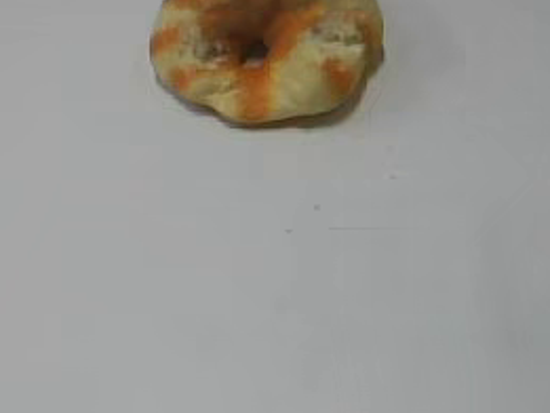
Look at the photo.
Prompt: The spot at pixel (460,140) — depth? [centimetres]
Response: 44.5 centimetres.

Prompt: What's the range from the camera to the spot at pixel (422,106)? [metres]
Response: I'd say 0.458 metres.

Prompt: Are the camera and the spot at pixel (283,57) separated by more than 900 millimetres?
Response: nope

